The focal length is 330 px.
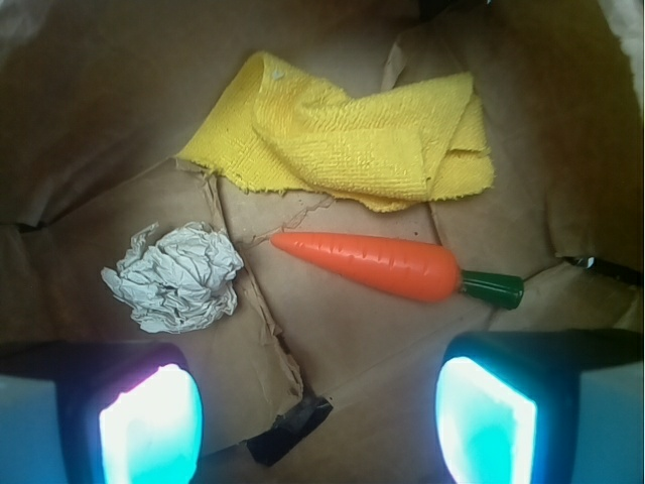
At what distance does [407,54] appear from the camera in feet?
0.572

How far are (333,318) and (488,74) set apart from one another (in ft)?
0.513

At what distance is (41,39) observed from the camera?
0.377 feet

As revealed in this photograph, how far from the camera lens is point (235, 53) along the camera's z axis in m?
0.167

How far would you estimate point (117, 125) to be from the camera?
16.8 cm

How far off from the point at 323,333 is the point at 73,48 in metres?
0.178

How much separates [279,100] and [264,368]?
14.2 cm

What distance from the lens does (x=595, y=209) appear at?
14.6 cm

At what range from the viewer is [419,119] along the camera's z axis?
155mm

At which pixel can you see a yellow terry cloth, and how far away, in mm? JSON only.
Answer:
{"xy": [353, 146], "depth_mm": 153}

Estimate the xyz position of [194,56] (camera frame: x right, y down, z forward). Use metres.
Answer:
(-0.055, -0.093, 0.159)

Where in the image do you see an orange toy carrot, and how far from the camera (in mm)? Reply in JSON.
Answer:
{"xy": [378, 264], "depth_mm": 172}

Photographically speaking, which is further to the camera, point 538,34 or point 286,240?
point 286,240

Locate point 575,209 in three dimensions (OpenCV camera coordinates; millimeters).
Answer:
(139, -19, 162)

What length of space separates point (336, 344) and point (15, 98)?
19.0cm

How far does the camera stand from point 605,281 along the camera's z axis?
147 millimetres

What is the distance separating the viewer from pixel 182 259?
0.151m

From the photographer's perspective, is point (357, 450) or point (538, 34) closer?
point (538, 34)

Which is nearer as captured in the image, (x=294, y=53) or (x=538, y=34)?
(x=538, y=34)

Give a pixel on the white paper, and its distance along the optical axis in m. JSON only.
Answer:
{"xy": [176, 274], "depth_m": 0.148}
